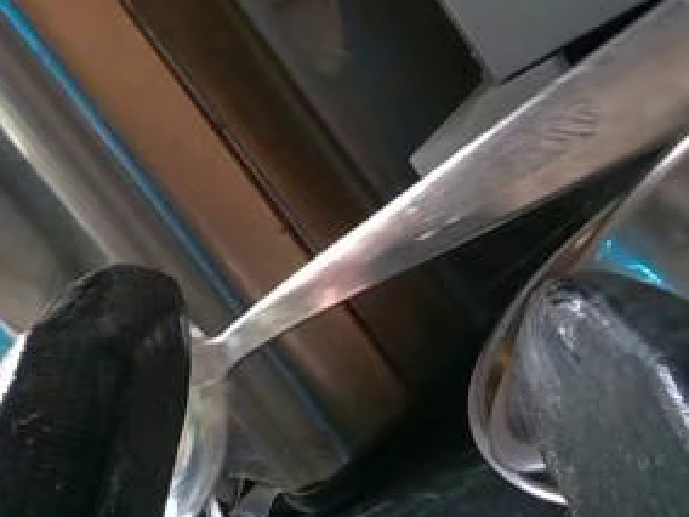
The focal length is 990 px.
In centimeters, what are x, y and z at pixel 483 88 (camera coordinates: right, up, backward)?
(9.5, 11.7, -66.9)

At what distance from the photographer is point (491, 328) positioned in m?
0.392

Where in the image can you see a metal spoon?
(483, 185)

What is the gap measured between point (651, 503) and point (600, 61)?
0.227 feet

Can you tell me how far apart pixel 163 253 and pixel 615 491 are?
10.72 inches

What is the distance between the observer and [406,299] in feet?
1.228

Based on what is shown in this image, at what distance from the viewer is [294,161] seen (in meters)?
0.363

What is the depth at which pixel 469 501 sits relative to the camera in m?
0.297

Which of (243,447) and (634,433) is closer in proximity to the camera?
(634,433)

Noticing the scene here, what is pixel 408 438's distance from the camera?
14.23 inches

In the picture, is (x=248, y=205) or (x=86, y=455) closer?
(x=86, y=455)

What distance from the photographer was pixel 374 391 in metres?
0.360

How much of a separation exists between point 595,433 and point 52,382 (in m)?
0.048

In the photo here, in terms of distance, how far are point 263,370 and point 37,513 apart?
0.289 meters

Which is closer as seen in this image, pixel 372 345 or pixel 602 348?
pixel 602 348

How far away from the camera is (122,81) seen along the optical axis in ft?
1.113

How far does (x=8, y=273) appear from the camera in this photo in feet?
1.310

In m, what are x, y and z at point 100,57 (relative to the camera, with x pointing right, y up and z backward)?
(-0.086, 0.071, -0.337)
